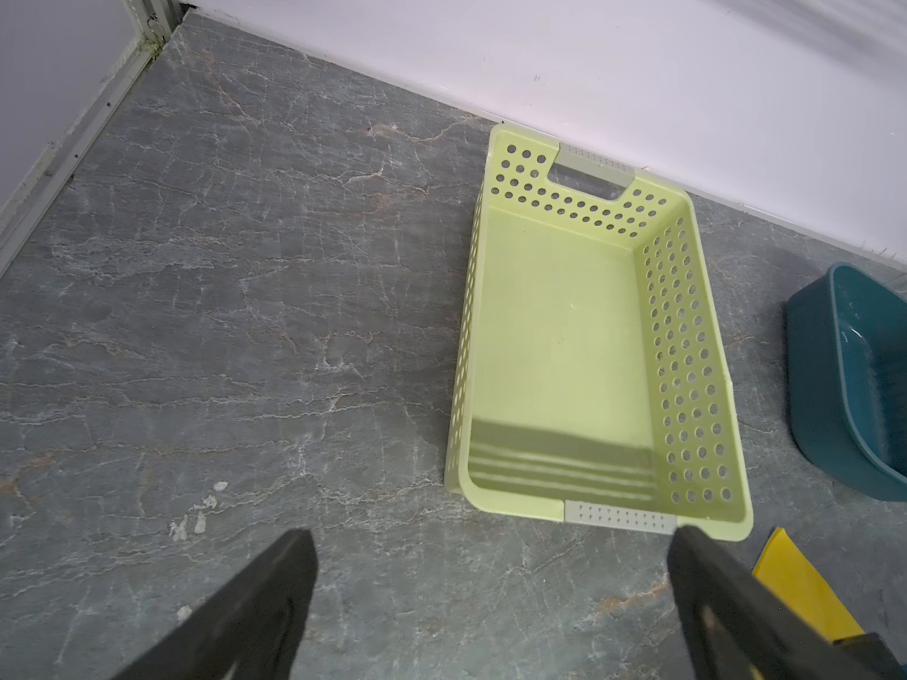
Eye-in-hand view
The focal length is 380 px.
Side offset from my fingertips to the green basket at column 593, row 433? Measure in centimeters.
right 10.0 centimeters
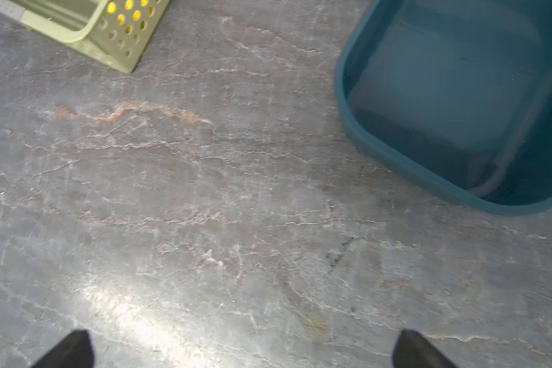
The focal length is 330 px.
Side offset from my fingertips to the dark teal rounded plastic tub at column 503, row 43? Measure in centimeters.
right 22.6 centimeters
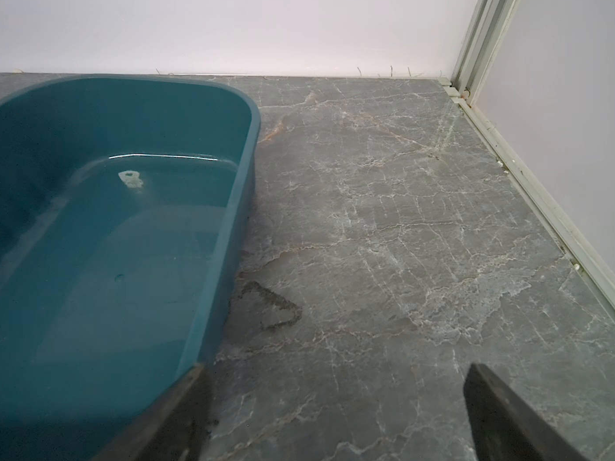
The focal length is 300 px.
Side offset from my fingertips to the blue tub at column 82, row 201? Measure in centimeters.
left 18.6 centimeters
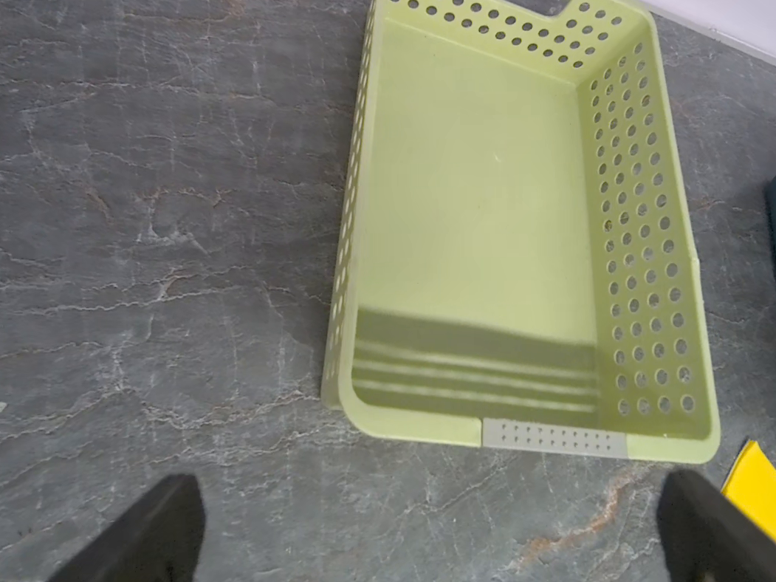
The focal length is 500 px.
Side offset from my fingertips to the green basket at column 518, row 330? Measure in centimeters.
right 6.9 centimeters
